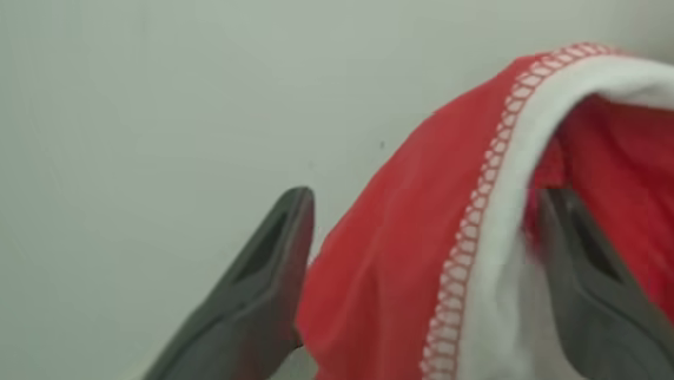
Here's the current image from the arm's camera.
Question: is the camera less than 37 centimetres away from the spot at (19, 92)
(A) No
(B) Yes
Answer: (A) No

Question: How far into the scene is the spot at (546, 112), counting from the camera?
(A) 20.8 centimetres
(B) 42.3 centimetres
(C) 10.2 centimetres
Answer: (C) 10.2 centimetres

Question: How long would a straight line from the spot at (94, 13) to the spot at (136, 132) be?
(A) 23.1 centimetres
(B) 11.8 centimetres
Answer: (B) 11.8 centimetres

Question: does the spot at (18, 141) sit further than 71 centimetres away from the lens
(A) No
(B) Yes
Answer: (A) No

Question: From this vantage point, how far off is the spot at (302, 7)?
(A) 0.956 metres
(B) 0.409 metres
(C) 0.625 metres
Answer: (C) 0.625 metres

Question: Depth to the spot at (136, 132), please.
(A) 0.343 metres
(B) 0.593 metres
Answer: (B) 0.593 metres

